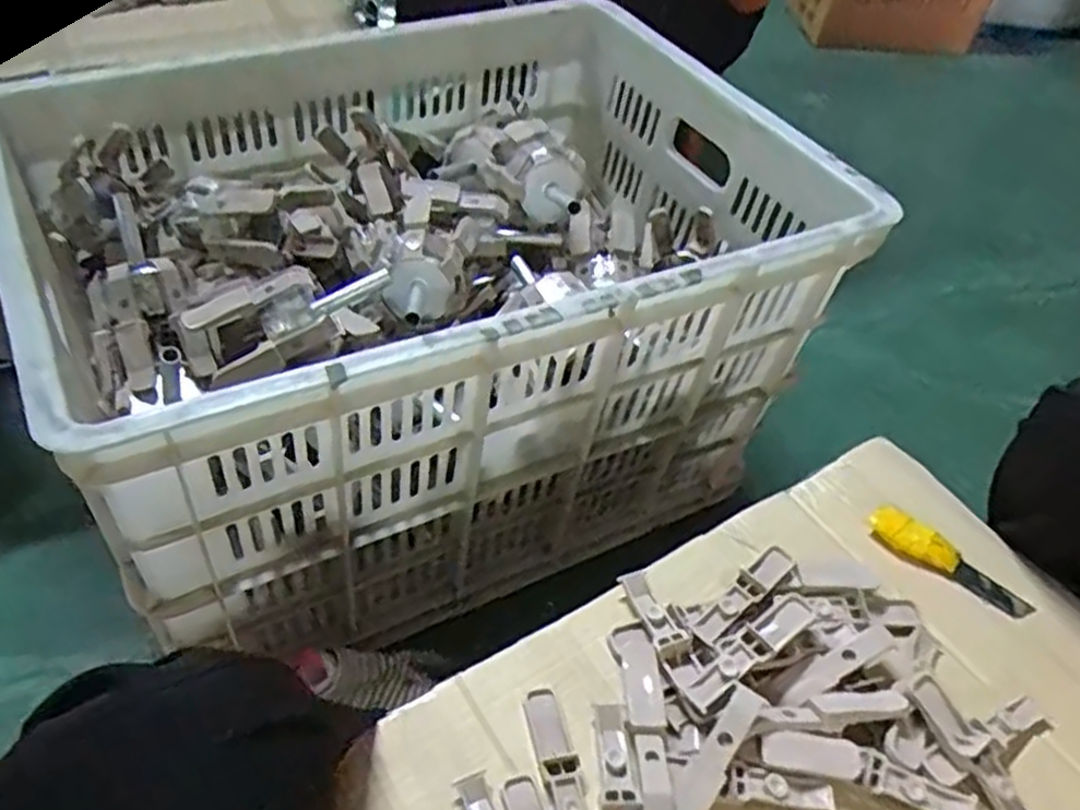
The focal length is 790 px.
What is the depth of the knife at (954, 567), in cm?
55.2
